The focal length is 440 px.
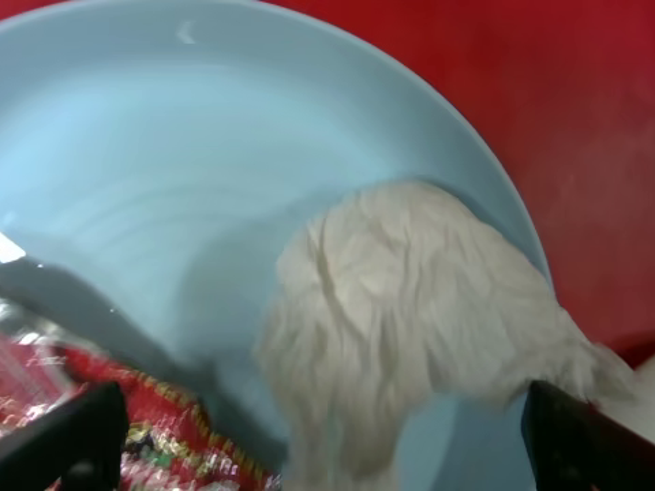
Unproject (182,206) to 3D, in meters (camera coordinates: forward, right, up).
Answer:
(0.120, -0.039, 0.011)

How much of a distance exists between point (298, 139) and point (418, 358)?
68mm

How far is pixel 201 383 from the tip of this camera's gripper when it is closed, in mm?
47

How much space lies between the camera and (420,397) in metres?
0.124

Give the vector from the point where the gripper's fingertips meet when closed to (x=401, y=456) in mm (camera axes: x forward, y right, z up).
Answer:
(38, 23, -30)

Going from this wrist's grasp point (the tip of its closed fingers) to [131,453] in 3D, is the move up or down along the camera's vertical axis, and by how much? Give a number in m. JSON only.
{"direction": "down", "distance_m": 0.020}

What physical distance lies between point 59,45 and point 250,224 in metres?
0.061

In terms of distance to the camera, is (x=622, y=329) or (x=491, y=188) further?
(x=622, y=329)

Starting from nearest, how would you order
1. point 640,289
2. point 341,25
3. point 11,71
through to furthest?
point 11,71 < point 341,25 < point 640,289

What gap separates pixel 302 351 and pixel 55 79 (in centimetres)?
9.2

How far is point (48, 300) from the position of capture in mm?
118

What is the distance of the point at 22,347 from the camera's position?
11.0 cm

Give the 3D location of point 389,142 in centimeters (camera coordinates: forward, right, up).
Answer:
(11.8, 1.6, 2.7)

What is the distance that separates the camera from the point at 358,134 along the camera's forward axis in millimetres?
118

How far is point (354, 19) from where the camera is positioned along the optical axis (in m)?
0.125

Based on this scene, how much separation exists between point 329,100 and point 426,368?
77mm

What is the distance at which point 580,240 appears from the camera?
0.141 meters

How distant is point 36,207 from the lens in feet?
0.377

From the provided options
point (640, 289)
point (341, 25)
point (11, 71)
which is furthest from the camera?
point (640, 289)

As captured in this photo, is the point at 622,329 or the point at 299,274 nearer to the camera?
the point at 299,274

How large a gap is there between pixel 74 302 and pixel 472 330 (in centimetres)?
10.8

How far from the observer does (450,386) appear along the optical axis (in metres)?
0.122

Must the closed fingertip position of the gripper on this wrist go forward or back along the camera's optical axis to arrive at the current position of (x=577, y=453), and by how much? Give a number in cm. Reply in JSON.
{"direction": "back", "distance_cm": 2.0}

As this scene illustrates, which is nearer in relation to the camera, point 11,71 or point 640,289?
point 11,71

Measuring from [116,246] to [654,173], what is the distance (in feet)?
0.546

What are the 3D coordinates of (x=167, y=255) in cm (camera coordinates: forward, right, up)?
(12.1, -4.4, -0.3)

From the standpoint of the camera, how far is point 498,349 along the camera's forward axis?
0.394 feet
